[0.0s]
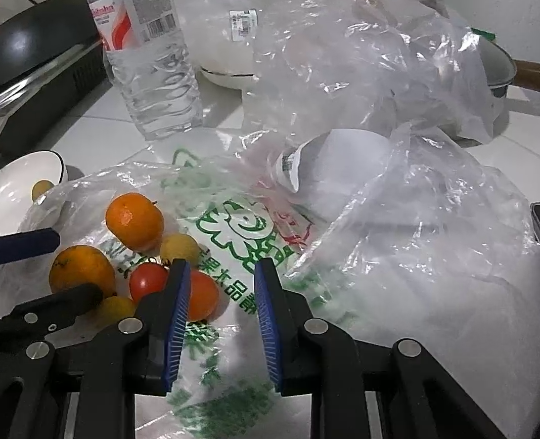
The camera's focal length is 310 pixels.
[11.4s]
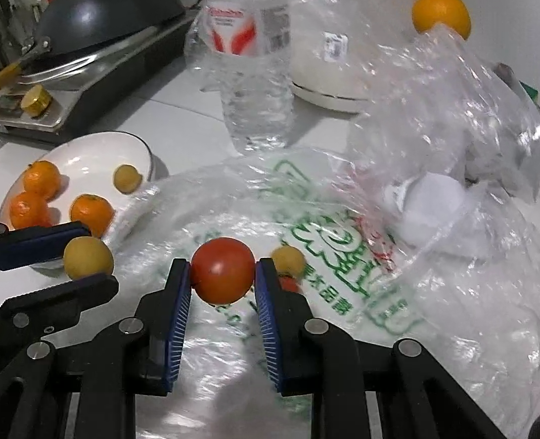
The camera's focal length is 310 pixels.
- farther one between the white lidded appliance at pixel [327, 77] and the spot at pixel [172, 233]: the white lidded appliance at pixel [327, 77]
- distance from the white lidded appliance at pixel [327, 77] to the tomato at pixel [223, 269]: 27.8 cm
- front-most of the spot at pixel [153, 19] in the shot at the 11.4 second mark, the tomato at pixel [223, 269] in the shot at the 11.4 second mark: the tomato at pixel [223, 269] in the shot at the 11.4 second mark
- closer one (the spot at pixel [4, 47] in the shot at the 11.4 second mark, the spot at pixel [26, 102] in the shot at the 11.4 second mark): the spot at pixel [26, 102] in the shot at the 11.4 second mark
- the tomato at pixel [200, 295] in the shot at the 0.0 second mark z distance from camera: 15.8 cm
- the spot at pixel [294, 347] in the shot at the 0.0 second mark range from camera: 8.0 cm
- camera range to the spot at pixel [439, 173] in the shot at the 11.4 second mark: 19.7 cm
